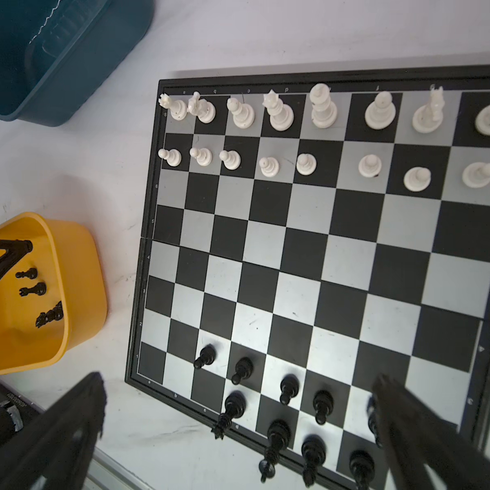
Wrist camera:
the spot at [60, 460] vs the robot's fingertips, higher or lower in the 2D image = lower
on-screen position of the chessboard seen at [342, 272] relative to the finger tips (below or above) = above
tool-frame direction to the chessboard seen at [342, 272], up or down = down
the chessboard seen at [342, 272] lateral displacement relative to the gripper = 8.8 cm to the right
